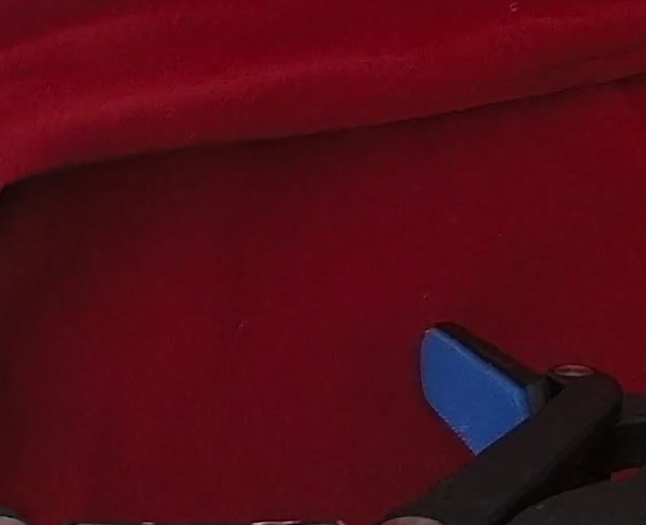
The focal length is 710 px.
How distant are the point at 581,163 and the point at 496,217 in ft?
0.097

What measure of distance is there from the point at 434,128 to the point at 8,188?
0.101 meters

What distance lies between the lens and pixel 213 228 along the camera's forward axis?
154mm

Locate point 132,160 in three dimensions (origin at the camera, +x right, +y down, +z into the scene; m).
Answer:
(-0.043, -0.023, 0.155)

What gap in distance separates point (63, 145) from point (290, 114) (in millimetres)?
50

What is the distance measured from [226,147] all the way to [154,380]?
0.180ft

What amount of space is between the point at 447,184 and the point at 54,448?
10.4 centimetres

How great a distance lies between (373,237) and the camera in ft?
0.519

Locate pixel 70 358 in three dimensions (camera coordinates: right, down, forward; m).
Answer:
(-0.051, 0.021, 0.140)

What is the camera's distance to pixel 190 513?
134mm

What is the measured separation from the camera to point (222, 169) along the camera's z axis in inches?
6.23

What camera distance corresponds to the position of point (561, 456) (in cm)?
8.2

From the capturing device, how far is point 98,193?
15.2 cm

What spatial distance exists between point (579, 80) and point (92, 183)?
125 mm

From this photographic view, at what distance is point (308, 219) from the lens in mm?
158

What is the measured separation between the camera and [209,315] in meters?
0.148

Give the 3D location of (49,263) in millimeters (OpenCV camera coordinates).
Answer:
(-58, 1, 146)

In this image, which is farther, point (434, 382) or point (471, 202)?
point (471, 202)

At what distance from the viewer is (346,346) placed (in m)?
0.149

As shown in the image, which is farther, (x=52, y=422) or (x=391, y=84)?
(x=391, y=84)
